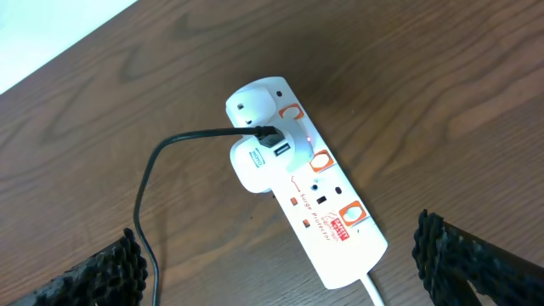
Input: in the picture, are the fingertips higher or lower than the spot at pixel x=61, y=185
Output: lower
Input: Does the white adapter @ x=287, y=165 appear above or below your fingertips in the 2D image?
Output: above
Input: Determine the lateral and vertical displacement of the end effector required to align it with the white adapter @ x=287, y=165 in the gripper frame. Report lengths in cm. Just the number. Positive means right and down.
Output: [1.4, 3.3]
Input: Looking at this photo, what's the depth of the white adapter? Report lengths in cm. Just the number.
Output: 22.6
